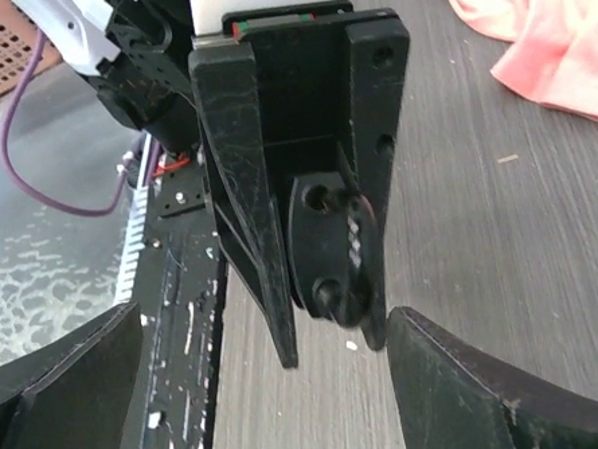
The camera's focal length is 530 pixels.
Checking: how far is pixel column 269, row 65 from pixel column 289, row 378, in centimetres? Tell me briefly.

A string stretched from pixel column 269, row 65 to pixel column 289, row 378 would measure 26.7cm.

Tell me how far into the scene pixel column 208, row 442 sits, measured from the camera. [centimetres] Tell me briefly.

From the lens, pixel column 208, row 442 is about 40.0cm away.

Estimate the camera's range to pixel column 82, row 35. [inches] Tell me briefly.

Pixel column 82, row 35 appears at a camera distance of 16.9in.

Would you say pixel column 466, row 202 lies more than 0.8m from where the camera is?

no

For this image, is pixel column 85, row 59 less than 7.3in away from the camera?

no

